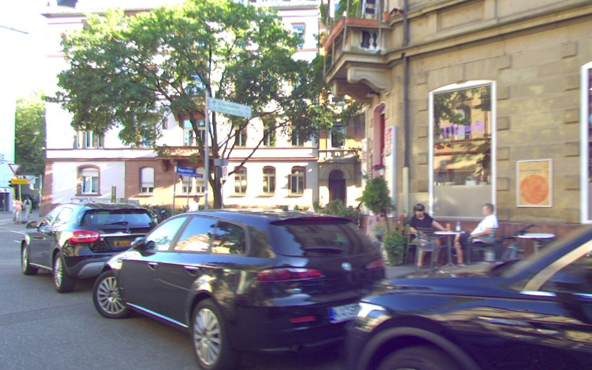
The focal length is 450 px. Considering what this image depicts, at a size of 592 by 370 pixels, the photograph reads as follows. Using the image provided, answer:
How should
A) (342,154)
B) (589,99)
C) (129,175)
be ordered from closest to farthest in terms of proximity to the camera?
(589,99), (342,154), (129,175)

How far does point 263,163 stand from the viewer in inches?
1461

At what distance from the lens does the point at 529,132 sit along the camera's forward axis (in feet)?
26.7

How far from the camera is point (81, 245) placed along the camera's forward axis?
7.70 metres

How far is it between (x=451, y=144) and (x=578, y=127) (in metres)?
3.21

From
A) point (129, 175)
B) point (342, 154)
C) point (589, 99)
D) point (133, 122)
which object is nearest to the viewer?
point (589, 99)

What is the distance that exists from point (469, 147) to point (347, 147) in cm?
2153

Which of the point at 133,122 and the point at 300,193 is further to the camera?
the point at 300,193

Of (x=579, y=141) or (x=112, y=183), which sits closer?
(x=579, y=141)

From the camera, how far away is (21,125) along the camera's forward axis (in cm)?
7130

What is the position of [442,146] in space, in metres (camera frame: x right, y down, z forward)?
(3.48, -0.88, 10.32)

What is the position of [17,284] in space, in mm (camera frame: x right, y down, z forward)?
(-5230, 1843, 8974)

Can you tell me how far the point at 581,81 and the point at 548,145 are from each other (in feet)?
3.97

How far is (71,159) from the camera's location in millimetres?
40206

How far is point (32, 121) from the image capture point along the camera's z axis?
220 feet

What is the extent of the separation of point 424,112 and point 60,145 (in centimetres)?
3827

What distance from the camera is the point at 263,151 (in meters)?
37.1

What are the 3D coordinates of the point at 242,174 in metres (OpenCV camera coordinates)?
(-4.40, -0.80, 38.05)

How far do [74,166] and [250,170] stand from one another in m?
15.3

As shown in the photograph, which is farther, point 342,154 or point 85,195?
point 85,195

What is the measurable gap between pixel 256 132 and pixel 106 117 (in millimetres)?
9728

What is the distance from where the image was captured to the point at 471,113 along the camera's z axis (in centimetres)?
1290

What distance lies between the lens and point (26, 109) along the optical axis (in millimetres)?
65882
